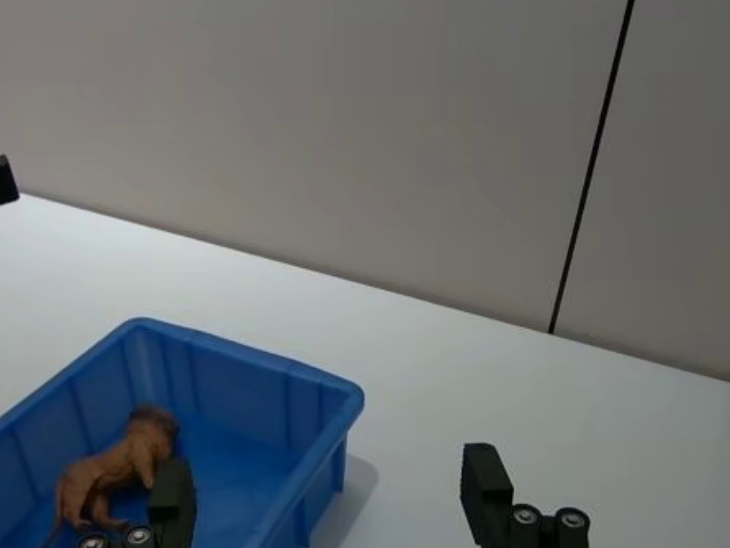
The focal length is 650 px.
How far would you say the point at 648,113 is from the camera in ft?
1.548

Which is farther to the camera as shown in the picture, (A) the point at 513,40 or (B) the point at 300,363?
(A) the point at 513,40

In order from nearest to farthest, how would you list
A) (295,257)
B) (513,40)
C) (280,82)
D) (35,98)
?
1. (513,40)
2. (280,82)
3. (295,257)
4. (35,98)

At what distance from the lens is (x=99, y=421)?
40.8cm

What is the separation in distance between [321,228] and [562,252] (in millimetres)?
224

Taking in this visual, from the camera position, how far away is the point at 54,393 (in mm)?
368

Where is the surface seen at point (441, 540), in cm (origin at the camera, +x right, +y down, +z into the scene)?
(4.5, 15.8, 37.8)

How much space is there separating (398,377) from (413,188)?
17.0 centimetres

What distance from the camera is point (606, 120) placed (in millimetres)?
485

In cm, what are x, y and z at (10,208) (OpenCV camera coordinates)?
(-42.0, -7.8, 73.4)

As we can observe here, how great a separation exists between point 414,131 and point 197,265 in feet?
0.832

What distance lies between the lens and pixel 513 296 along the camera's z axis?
0.580 metres

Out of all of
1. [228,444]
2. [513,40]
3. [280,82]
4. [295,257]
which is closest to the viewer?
[228,444]

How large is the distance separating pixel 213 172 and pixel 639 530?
1.610 feet

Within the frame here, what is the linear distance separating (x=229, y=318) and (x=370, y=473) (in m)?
0.212

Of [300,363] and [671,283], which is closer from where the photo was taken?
[300,363]

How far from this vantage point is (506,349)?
544mm

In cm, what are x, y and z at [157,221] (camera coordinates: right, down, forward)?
(-23.6, -6.0, 72.0)

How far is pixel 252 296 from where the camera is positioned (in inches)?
23.48

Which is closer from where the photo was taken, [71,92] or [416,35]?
[416,35]

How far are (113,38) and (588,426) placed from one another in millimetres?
559

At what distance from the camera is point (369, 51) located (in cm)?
53.5

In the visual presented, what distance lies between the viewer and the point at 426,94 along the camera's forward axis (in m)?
0.532
